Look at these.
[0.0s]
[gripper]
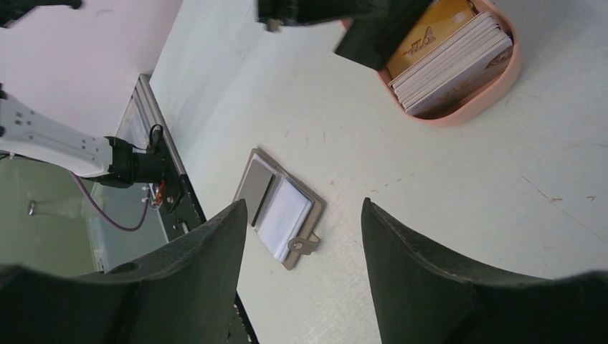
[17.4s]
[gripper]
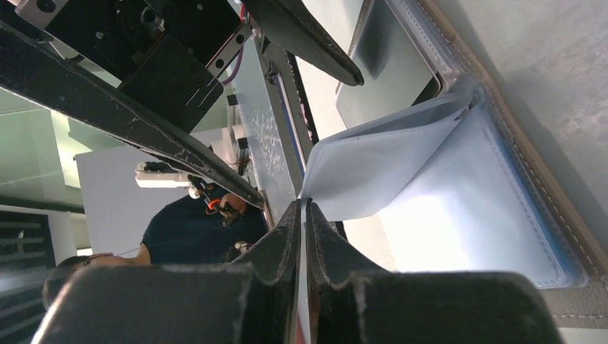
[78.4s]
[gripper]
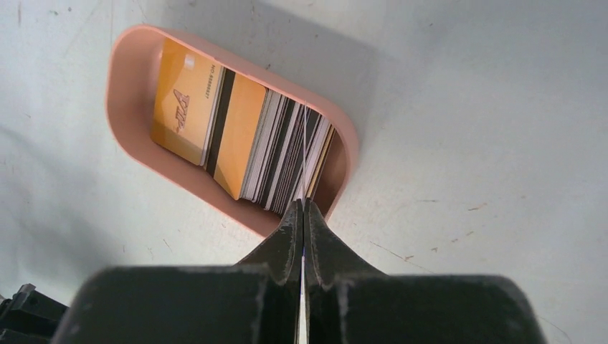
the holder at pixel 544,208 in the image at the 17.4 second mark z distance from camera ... 9.5 cm
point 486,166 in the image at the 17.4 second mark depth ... 11.1 cm
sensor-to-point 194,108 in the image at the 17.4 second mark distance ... 18.5 cm
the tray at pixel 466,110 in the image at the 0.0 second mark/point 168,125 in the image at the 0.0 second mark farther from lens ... Point 168,125 in the image at the 0.0 second mark
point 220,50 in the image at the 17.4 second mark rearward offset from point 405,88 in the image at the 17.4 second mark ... 5.0 cm
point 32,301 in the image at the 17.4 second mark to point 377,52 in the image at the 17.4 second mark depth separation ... 267.0 cm
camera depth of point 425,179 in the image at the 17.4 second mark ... 14.9 cm
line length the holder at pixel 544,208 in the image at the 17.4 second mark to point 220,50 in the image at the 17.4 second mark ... 17.6 cm
